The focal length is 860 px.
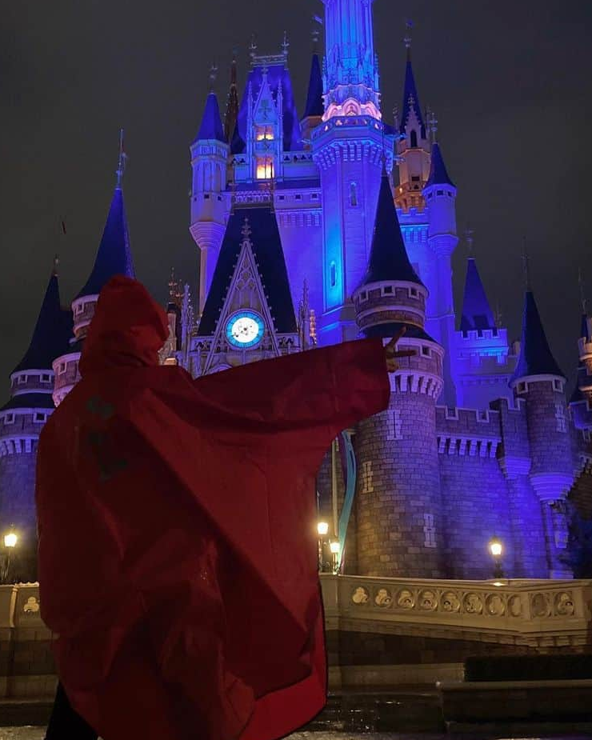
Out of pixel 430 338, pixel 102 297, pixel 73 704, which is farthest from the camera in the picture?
pixel 430 338

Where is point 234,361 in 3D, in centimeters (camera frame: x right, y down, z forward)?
(-247, -37, 3505)

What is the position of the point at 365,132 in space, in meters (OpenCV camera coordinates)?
(3.24, -11.14, 39.66)

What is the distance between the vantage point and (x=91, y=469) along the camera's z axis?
107 inches

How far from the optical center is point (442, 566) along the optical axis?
99.4ft

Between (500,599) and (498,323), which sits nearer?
(500,599)

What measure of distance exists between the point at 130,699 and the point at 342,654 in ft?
41.2

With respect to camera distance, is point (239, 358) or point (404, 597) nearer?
point (404, 597)

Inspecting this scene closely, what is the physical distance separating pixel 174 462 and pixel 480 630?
12.4 meters

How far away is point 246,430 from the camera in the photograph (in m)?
2.89

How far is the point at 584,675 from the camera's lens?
28.4ft

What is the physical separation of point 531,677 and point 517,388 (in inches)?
1058

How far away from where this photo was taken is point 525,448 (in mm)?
33515

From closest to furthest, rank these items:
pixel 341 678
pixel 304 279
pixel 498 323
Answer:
pixel 341 678
pixel 304 279
pixel 498 323

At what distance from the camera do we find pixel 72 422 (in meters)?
2.78

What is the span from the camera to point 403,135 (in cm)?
5043

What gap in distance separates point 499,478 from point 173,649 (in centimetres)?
3213

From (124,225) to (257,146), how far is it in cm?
1014

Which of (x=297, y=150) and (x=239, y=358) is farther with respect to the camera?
(x=297, y=150)

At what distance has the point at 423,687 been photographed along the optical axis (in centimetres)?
1264

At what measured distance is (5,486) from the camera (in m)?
37.7

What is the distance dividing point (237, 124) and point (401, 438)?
27.0 meters

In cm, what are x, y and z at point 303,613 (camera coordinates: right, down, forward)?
(3, 78, 278)
